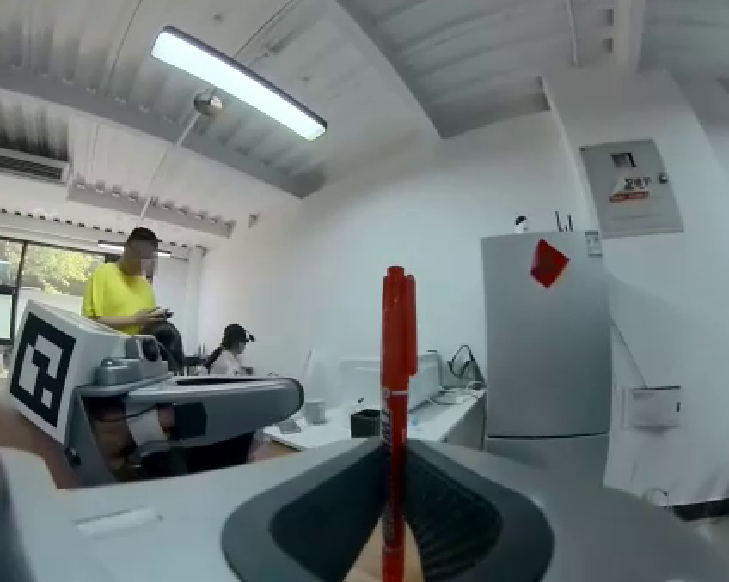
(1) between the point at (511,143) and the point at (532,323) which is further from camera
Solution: It would be the point at (511,143).
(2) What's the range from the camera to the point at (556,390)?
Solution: Roughly 0.79 m from the viewpoint.
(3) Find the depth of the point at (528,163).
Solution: Its depth is about 1.49 m.
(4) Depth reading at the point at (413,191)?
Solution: I'd estimate 2.03 m.
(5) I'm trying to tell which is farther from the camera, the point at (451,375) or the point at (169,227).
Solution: The point at (169,227), by depth.
